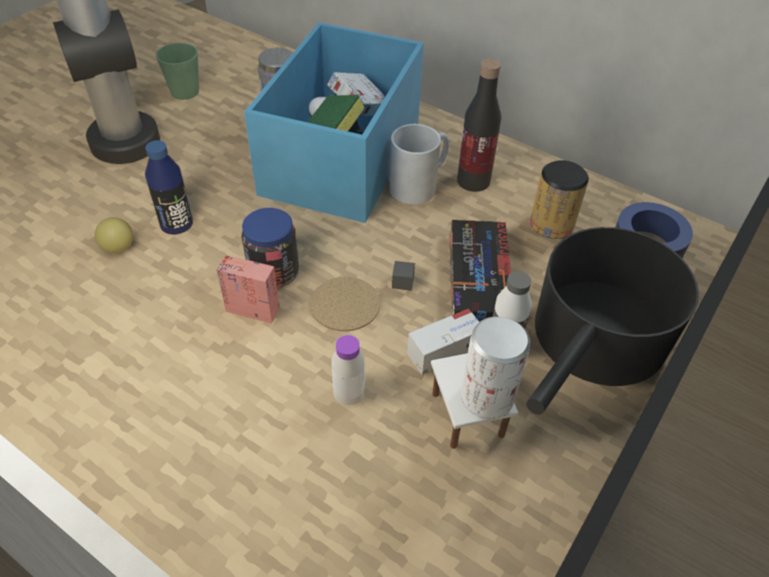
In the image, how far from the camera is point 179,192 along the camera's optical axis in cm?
110.4

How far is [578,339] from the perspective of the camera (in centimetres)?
87.6

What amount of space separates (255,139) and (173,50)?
409mm

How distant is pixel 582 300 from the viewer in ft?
3.524

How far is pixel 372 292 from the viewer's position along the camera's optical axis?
107.7cm

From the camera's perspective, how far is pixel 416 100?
1312 millimetres

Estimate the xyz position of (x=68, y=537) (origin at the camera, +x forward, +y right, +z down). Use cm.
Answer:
(49.5, -22.0, 17.3)

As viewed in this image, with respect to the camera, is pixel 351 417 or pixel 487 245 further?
pixel 487 245

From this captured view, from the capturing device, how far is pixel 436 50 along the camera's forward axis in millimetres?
1693

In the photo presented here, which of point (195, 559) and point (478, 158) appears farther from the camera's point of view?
point (478, 158)

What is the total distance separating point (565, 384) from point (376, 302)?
0.297 meters

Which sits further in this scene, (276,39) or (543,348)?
(276,39)

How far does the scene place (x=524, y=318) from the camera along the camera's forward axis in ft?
3.071

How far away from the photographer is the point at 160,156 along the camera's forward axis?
1.055 metres

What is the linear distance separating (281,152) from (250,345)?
1.061 ft

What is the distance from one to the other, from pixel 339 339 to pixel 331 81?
554 millimetres

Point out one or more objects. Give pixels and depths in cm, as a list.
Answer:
- box (441,340): 96.3 cm
- can (558,199): 110.2 cm

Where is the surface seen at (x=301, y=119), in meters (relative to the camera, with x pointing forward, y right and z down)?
(1.308, -0.153, -0.311)
